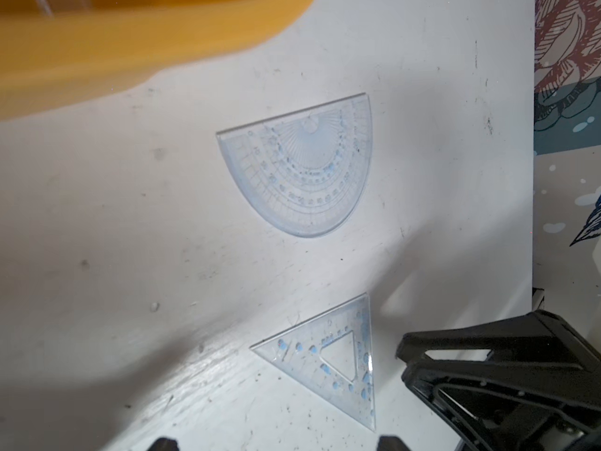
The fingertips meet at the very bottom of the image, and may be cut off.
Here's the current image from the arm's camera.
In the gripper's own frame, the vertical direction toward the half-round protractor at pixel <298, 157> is up.
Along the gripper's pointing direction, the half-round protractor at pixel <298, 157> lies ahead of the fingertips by 9.3 centimetres.
